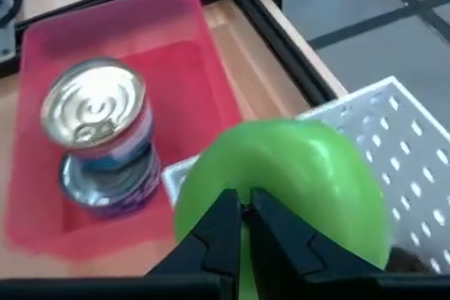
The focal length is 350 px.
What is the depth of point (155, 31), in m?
0.409
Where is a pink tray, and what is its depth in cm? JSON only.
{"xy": [145, 29], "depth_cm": 40.4}
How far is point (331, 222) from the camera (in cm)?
10.4
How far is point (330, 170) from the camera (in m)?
0.109
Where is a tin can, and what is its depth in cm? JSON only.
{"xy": [95, 112], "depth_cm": 26.9}
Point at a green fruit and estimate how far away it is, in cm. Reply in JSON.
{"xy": [290, 157], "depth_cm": 11.0}
